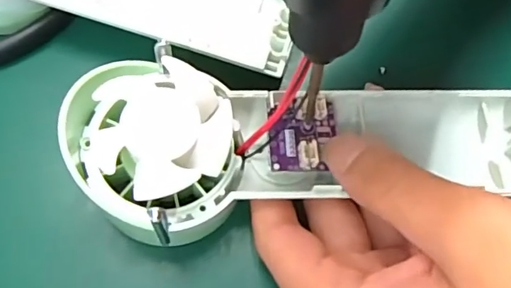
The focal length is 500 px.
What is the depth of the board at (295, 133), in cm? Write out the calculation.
Endpoints: (302, 96), (302, 171)
Real span ≈ 2.8 cm
Apparent span = 171 − 96 = 75 px
Depth = focal length × real span / apparent span = 500 × 2.8 / 75 = 18.7 cm
